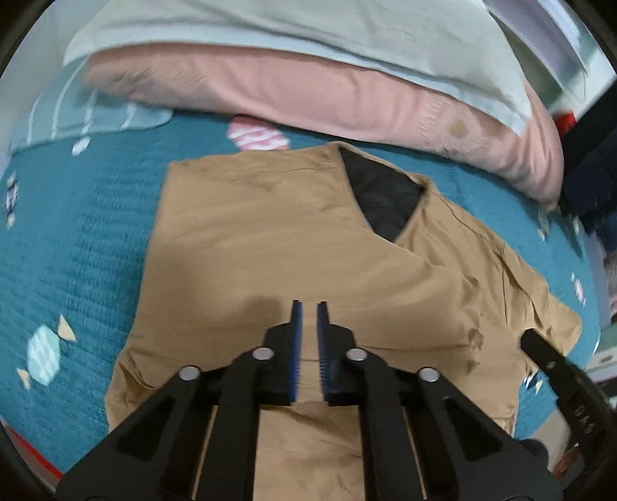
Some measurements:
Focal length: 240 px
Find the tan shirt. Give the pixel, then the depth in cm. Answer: [278, 239], 21.5 centimeters
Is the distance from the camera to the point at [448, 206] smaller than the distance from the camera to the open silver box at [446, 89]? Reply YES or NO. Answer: no open silver box visible
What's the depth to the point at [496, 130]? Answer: 25.1 centimeters
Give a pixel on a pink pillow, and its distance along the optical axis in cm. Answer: [308, 89], 25.2 centimeters
